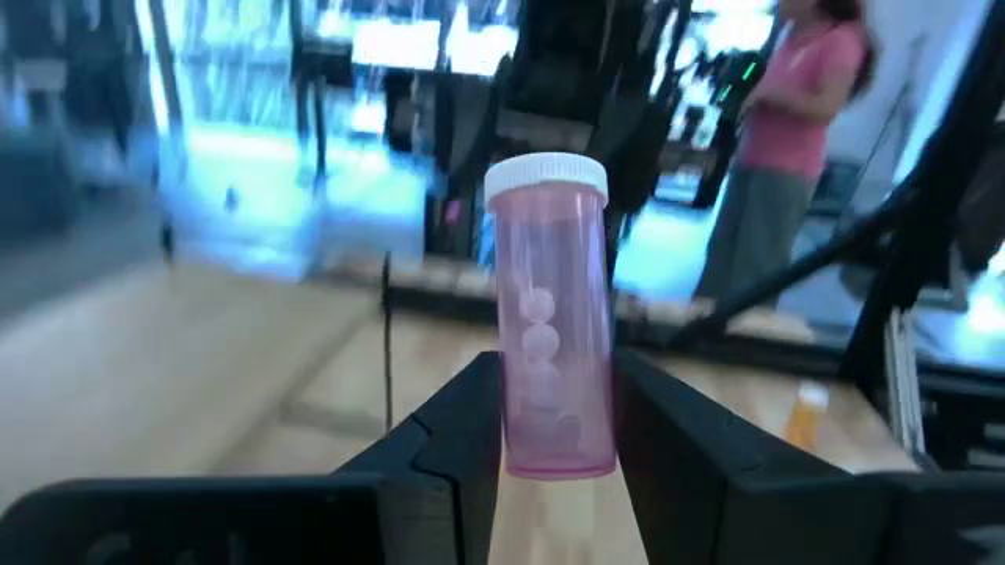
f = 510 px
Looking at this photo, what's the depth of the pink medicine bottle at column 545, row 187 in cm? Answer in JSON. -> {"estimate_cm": 9.9}
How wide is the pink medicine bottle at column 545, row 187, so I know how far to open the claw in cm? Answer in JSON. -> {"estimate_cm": 2.1}
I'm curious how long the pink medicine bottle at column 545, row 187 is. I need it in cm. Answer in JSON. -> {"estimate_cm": 6.2}
